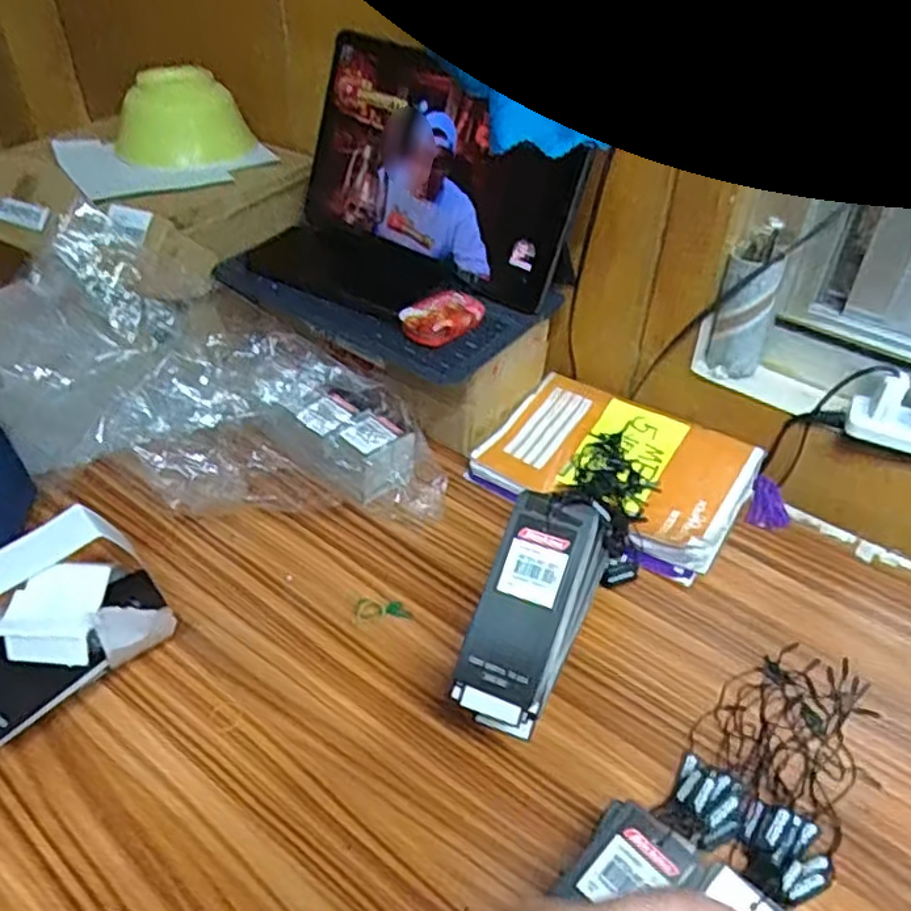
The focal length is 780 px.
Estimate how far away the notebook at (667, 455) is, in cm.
65.3
